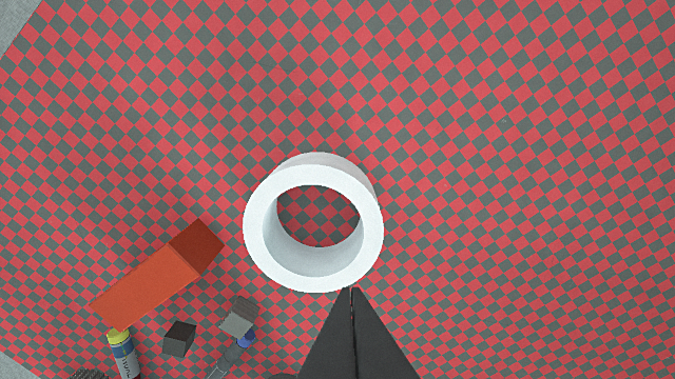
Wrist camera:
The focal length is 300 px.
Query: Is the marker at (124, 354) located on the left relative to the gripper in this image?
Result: Yes
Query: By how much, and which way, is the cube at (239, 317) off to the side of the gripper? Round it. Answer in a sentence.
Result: The side offset from the fingertips to the cube at (239, 317) works out to 10 cm to the left.
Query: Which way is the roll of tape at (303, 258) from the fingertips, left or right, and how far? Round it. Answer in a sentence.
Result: With respect to the gripper tips, the lateral displacement of the roll of tape at (303, 258) is 4 cm to the left.
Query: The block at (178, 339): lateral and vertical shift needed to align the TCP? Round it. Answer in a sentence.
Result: Aligning the claw with the block at (178, 339) in the end effector's frame takes 16 cm to the left and 13 cm down.
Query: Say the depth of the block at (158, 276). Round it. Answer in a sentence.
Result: The camera sees the block at (158, 276) at a depth of 23 cm.
